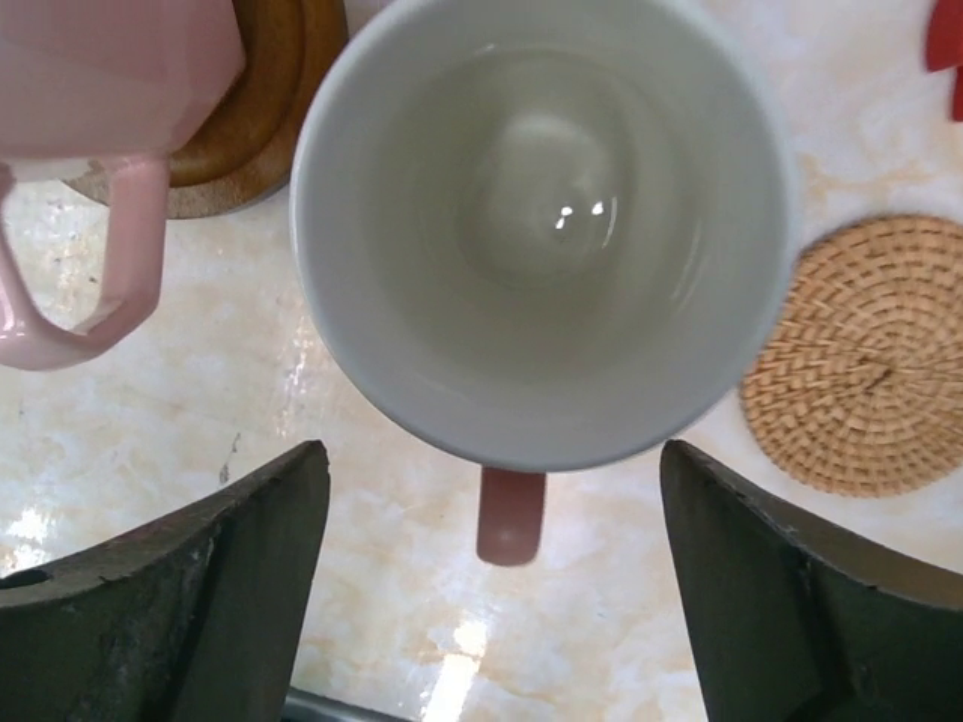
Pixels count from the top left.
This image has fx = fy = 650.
If the frame stays fixed, which way must the picture move to put the pink cup in the centre, left or right? -> Right.
If the pink cup stays put and the handle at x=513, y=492 is nudged so they separate, which way is the handle nudged, left or right, as the camera sees it? -> Right.
If the image is read out row by row starting from the top, is the handle reached before the pink cup? -> No.
